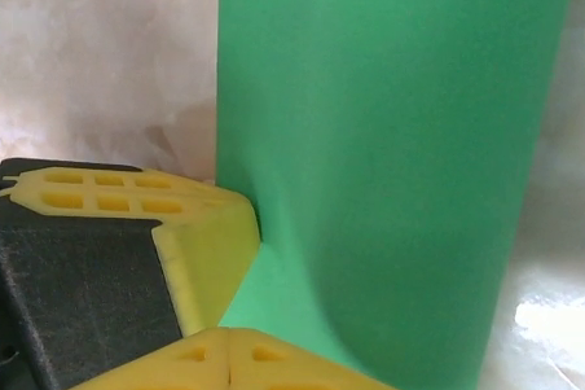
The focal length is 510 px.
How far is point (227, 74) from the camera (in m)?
0.136
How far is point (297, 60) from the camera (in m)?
0.119
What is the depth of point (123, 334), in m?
0.108
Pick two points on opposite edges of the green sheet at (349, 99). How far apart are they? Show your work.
Real size ≈ 7.6 cm
Opposite edges: (219, 69), (533, 143)
Size in the image = sqrt((533 - 219)^2 + (143 - 69)^2) = 323 px
